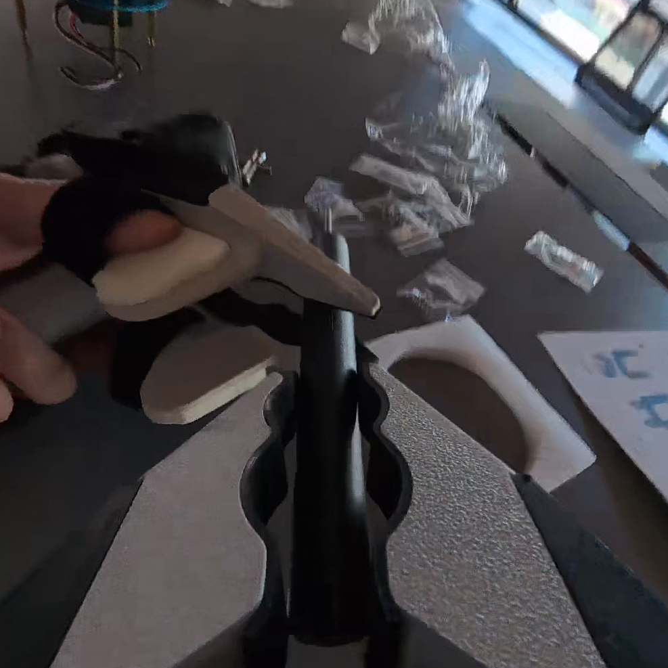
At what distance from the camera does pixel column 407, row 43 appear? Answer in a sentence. I'd say 0.724 m.
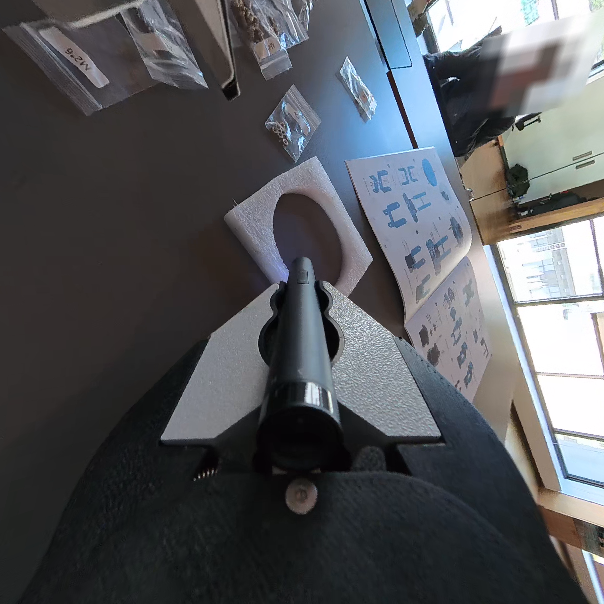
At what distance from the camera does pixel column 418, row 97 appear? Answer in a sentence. I'd say 0.459 m.
